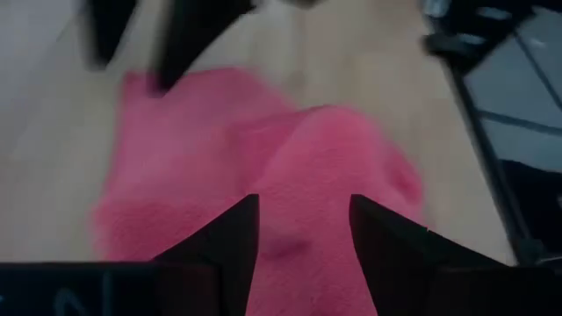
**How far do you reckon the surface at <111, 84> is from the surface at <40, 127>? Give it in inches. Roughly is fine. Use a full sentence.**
The surface at <111, 84> and the surface at <40, 127> are 2 in apart.

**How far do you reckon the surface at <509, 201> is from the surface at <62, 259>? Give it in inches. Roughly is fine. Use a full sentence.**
The surface at <509, 201> and the surface at <62, 259> are 12 in apart.

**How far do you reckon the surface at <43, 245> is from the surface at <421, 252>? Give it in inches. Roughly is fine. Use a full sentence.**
The surface at <43, 245> and the surface at <421, 252> are 7 in apart.

